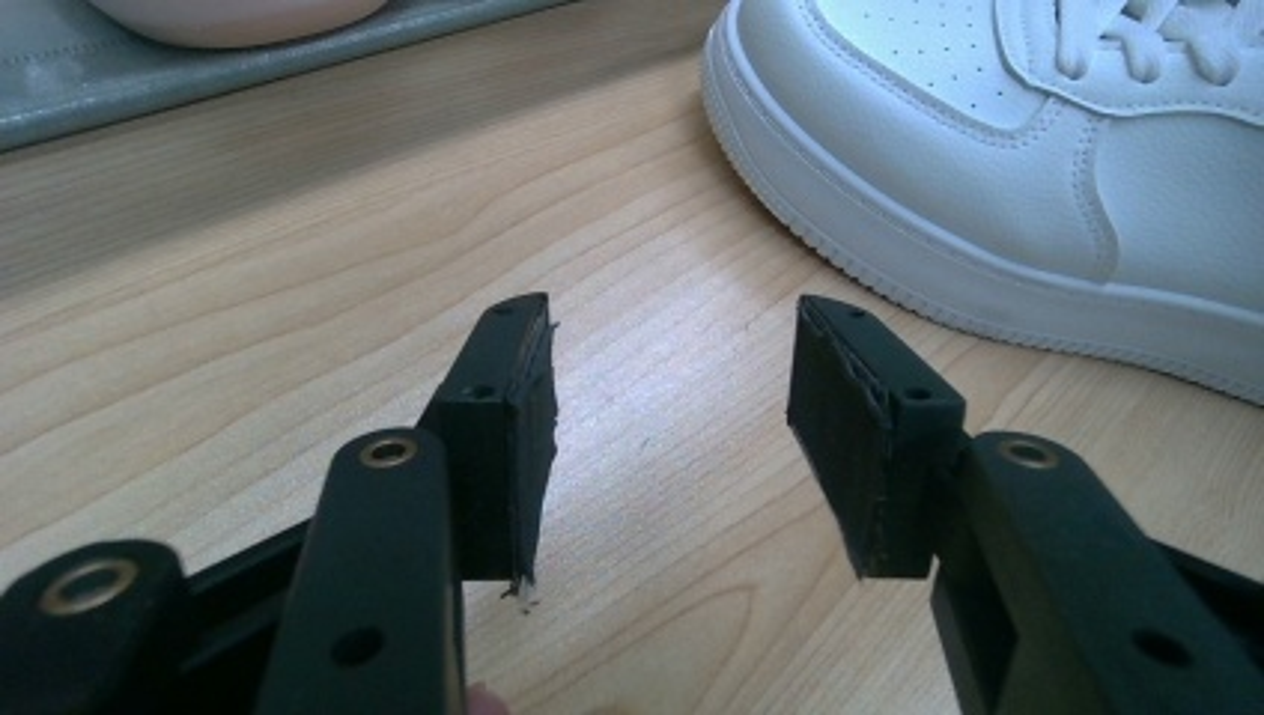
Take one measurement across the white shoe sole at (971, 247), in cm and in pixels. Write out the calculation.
Physical span: about 19.8 cm
Endpoints: (704, 91), (1213, 389)
Apparent span = sqrt((1213 - 704)^2 + (389 - 91)^2) = 590 px
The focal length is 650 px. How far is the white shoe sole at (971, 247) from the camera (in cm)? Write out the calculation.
Depth = focal length * physical span / apparent span = 650 * 19.8 / 590 = 21.8 cm
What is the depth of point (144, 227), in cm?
16.2
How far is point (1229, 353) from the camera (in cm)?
20.4
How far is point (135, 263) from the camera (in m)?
0.157
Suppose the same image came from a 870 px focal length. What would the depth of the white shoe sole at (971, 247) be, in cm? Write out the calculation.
Depth = focal length * physical span / apparent span = 870 * 19.8 / 590 = 29.2 cm
